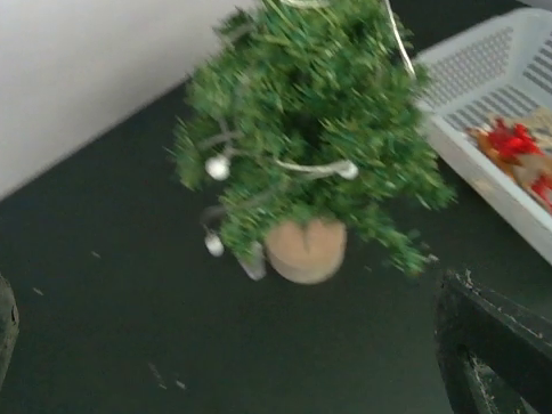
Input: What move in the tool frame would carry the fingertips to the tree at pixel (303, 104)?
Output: right: 5.6 cm, down: 4.7 cm, forward: 24.5 cm
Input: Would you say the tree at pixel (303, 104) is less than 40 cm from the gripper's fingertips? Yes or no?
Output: yes
